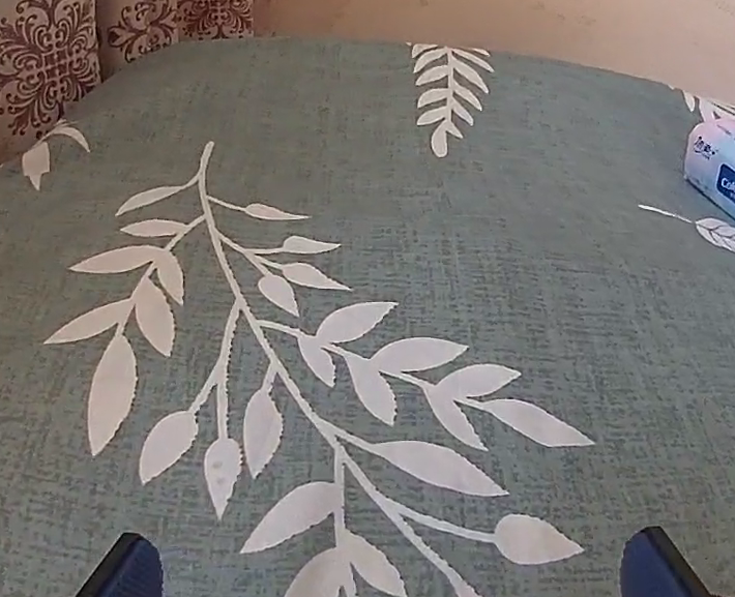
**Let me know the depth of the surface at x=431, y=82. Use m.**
Roughly 0.466 m from the viewpoint.

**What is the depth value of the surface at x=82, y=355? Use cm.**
22.6 cm, roughly.

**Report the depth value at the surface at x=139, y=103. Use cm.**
Estimated at 42.0 cm.

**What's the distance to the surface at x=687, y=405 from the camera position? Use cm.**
That's 24.1 cm.

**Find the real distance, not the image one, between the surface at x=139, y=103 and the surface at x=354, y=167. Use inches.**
I get 6.8 in.

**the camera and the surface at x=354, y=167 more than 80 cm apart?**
No.

